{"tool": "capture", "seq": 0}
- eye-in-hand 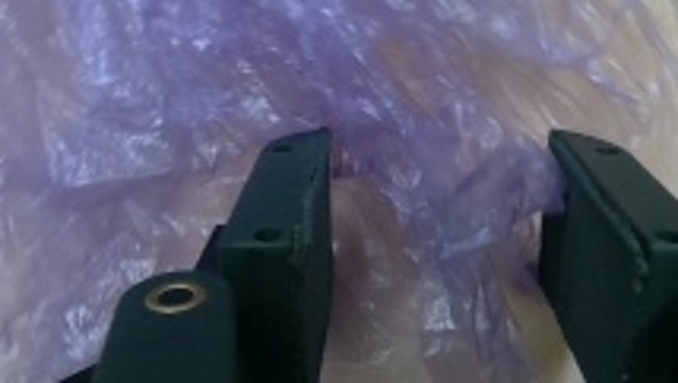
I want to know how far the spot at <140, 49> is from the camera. 115 mm
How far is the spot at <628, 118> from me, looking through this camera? 102 mm
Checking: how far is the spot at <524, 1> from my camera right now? 112 mm
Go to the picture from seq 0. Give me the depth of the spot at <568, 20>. 109 mm
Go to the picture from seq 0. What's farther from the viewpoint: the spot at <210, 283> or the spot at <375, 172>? The spot at <375, 172>
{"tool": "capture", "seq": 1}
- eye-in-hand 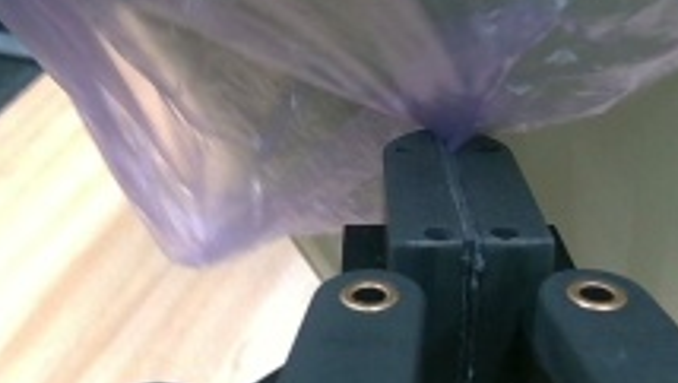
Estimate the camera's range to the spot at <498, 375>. 88 mm
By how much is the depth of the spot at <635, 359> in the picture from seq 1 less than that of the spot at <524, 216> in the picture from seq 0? 30 mm
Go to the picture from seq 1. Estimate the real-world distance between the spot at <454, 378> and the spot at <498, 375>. 6 mm
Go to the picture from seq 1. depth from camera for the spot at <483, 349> 87 mm
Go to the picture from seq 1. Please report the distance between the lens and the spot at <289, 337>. 256 mm
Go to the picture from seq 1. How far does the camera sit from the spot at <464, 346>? 87 mm
